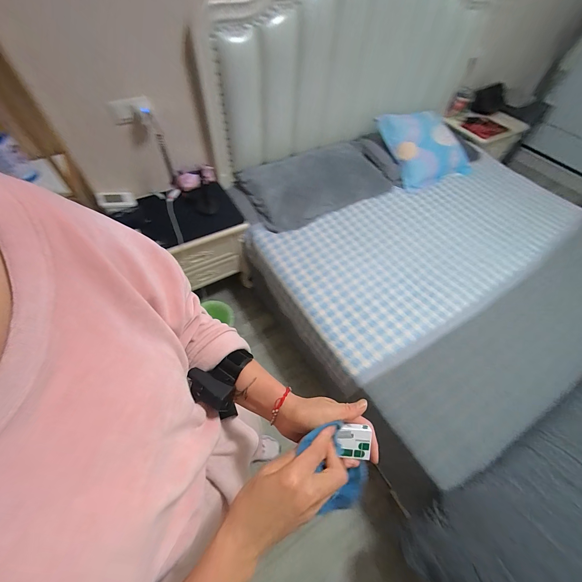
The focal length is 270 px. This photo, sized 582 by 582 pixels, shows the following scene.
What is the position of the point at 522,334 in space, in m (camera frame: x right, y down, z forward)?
(0.931, 0.175, 1.068)

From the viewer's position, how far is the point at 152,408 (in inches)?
9.33

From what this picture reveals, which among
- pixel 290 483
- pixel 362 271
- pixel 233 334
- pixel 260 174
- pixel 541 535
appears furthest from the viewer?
pixel 260 174

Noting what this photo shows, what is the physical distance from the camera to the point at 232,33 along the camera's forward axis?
998mm

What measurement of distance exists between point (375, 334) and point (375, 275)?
0.299 m

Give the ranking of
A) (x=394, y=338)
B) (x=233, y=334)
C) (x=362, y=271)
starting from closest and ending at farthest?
(x=233, y=334) < (x=394, y=338) < (x=362, y=271)

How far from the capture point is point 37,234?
0.184 metres

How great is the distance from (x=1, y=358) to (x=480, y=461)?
102.3cm

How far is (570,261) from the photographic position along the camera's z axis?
51.56 inches

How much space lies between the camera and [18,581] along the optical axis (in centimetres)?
13.6

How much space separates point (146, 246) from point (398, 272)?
1.111m

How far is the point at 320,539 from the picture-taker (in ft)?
3.319

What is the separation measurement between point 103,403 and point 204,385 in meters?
0.148

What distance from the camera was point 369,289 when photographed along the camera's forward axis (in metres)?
1.145

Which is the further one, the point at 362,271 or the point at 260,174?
the point at 260,174

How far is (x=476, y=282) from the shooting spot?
118.8 cm

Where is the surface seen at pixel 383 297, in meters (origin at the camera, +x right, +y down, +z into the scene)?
(0.393, 0.027, 1.121)

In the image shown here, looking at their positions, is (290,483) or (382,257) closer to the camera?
(290,483)

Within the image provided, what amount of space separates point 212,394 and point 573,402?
1100 millimetres

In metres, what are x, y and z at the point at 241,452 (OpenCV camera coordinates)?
(-0.079, 0.260, 0.426)

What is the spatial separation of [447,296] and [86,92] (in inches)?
63.56

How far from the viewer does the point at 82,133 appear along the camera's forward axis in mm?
1066
